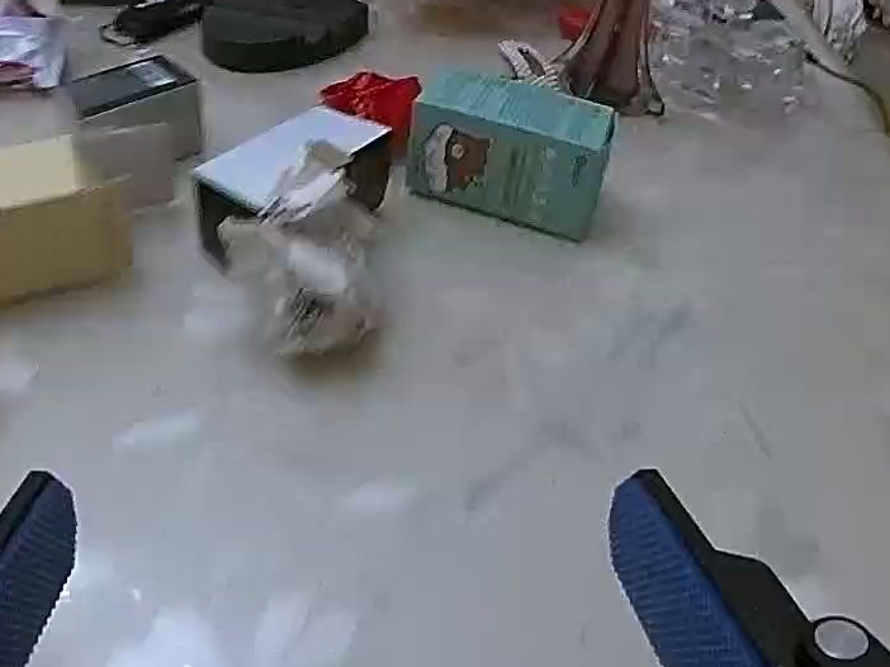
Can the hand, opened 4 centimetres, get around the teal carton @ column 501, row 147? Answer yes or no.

no

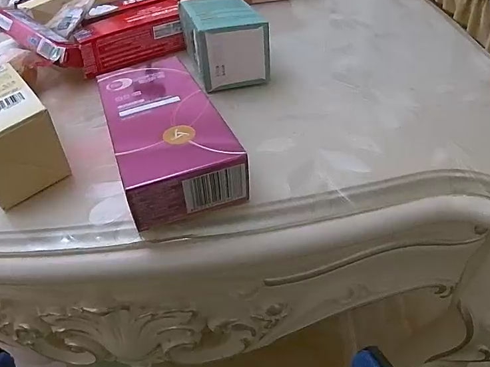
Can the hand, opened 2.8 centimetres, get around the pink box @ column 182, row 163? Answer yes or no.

no

